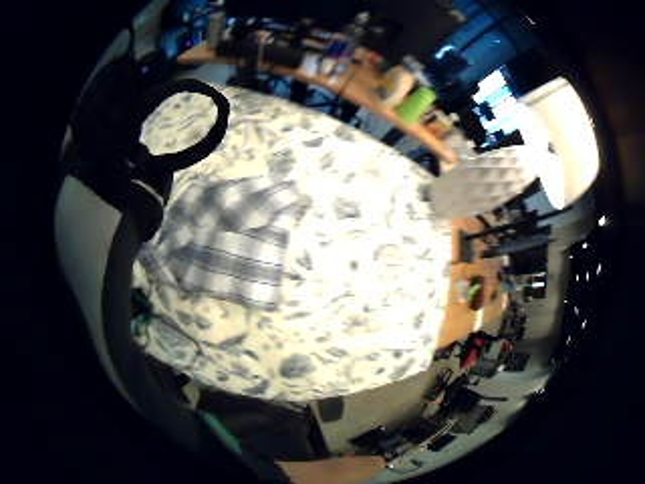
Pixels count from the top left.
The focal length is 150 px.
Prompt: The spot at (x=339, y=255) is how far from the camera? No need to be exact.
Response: 35 centimeters

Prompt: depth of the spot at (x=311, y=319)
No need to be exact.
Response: 31 centimeters

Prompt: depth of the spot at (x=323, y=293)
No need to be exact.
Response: 32 centimeters

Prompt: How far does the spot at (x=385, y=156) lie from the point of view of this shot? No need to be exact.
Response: 44 centimeters

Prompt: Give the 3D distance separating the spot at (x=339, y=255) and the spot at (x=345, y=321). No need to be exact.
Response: 16 centimeters

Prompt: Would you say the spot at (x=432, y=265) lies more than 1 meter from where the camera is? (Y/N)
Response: N

